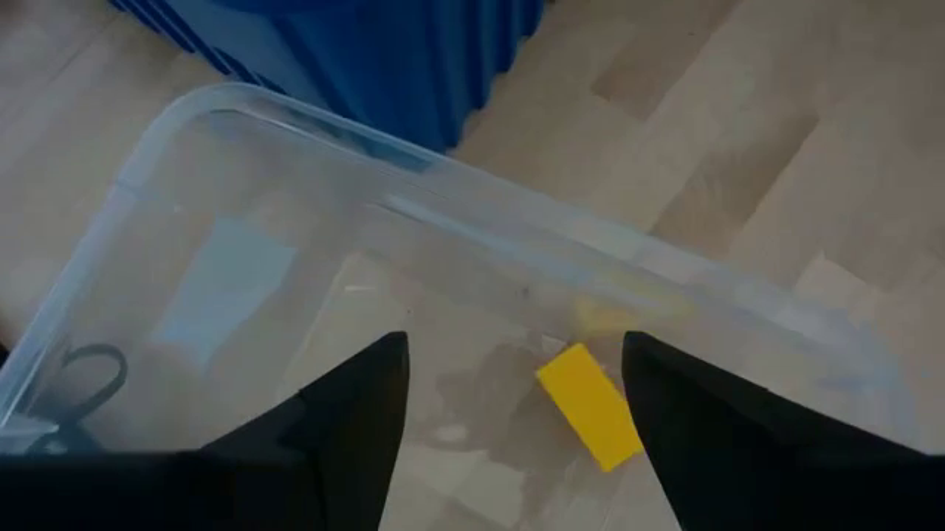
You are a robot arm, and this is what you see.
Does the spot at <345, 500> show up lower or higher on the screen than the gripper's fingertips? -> lower
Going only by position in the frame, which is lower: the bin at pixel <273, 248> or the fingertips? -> the fingertips
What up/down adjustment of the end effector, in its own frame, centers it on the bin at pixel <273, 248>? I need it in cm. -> down 3.7 cm
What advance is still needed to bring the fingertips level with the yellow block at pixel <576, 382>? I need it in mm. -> 118 mm
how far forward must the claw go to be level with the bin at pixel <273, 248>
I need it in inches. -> 7.8 in
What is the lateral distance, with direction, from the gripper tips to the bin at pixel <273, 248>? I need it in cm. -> left 14.2 cm
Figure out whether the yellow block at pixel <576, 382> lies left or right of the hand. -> right
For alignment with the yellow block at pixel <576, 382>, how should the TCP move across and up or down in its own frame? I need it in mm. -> right 42 mm, down 86 mm
